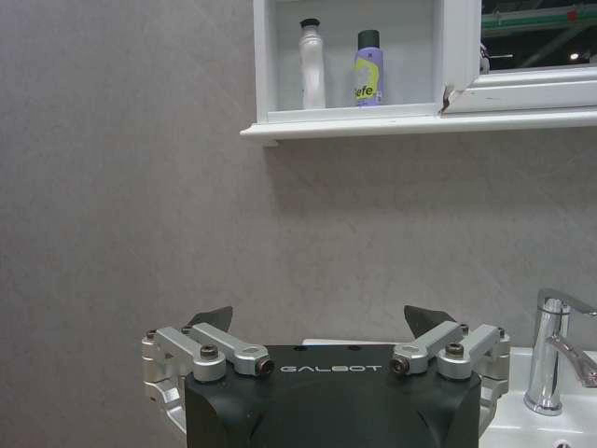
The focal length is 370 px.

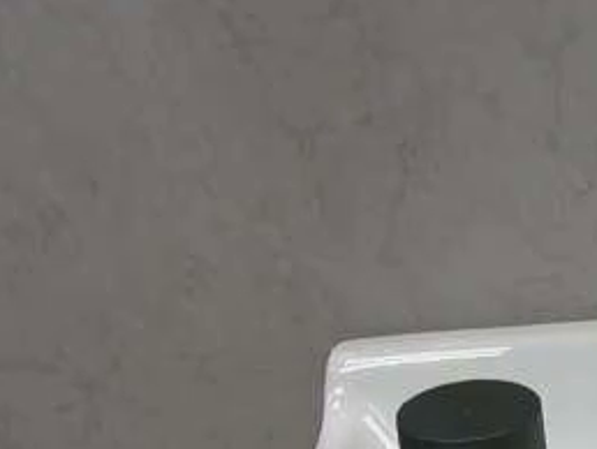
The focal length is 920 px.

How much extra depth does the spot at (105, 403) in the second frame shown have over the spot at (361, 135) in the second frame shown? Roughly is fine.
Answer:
The spot at (105, 403) in the second frame shown sits 8 cm further back.
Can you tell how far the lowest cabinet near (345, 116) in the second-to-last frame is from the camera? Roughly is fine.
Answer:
Looks like 53 cm.
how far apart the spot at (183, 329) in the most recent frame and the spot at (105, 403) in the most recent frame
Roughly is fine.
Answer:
Best guess: 6 cm.
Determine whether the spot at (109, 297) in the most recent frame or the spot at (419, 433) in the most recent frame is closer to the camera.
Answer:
The spot at (419, 433) in the most recent frame is the nearer one.
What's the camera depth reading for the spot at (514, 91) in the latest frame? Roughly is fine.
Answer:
I'd estimate 38 cm.
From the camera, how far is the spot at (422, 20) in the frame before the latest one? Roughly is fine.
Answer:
61 cm, roughly.
